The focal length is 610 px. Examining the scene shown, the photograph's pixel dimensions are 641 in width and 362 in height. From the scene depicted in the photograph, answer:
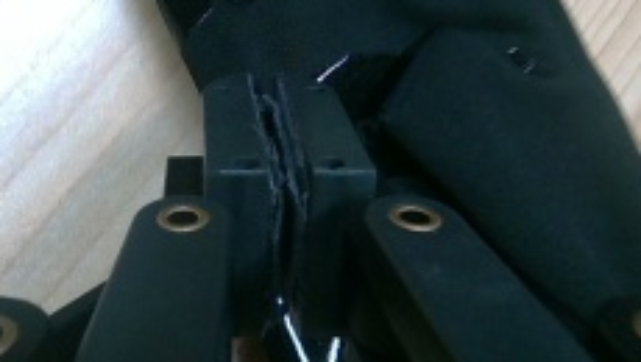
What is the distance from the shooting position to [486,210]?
0.354 ft

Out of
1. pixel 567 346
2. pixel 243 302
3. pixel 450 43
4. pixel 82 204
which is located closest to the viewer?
pixel 567 346

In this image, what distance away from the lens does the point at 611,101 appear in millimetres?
144

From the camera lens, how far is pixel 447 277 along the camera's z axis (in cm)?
6.9

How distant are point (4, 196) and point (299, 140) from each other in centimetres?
5.5

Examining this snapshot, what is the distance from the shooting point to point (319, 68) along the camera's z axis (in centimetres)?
11.4

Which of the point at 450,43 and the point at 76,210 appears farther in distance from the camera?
the point at 450,43

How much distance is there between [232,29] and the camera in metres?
0.107

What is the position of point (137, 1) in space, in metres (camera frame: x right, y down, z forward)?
(-0.037, -0.037, 0.117)

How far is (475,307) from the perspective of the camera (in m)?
0.065

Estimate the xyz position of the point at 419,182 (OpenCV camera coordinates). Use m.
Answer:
(0.017, 0.000, 0.111)

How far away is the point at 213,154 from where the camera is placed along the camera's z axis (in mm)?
83

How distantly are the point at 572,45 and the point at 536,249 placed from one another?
61 mm

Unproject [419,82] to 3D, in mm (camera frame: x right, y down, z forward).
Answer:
(18, -19, 119)

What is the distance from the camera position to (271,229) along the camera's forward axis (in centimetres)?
8.5

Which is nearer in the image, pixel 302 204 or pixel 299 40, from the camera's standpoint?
pixel 302 204

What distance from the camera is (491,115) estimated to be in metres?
0.119

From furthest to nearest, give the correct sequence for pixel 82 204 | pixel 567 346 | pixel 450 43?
pixel 450 43 → pixel 82 204 → pixel 567 346

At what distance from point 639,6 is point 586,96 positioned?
59 mm

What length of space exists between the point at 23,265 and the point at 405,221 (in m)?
0.064

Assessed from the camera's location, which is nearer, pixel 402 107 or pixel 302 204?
pixel 302 204
